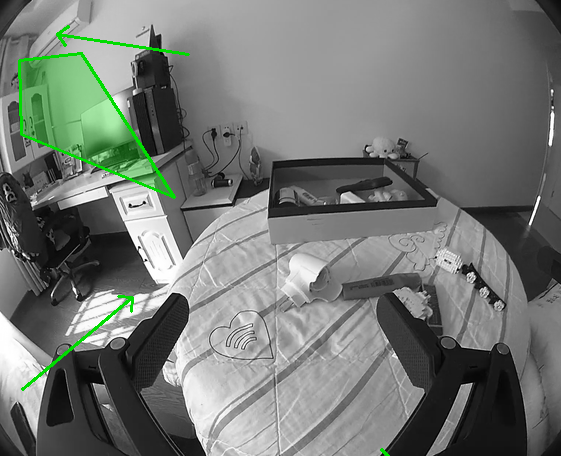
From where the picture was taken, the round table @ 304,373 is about 17 cm away.
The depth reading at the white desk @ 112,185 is 91 cm.
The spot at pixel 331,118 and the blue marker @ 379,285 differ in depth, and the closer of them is the blue marker @ 379,285.
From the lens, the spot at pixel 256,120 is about 128 cm away.
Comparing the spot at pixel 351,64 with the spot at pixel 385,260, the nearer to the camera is the spot at pixel 385,260.
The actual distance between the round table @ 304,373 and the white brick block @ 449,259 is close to 24 cm.
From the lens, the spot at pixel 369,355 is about 18 cm away.
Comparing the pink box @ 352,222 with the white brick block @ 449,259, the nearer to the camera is the white brick block.
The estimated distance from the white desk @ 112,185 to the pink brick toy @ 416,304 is 125 cm.
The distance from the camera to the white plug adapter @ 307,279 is 23 cm.
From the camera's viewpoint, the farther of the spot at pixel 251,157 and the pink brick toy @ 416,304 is the spot at pixel 251,157.
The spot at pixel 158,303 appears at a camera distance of 114 cm.
